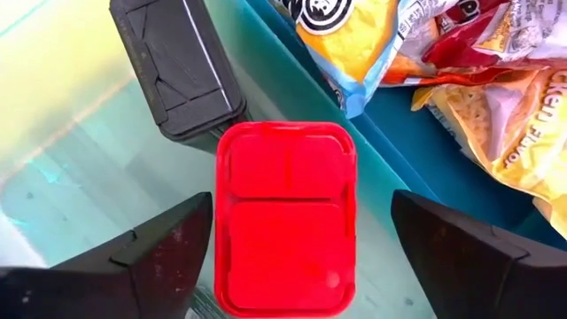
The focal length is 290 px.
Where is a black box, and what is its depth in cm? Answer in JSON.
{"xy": [177, 72], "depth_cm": 10.0}
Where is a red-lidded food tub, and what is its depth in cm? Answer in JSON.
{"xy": [285, 217], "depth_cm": 9.8}
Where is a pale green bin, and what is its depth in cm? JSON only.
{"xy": [80, 177], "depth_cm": 18.1}
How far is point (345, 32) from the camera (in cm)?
10.2
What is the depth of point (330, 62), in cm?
10.4
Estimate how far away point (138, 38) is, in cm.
10.1
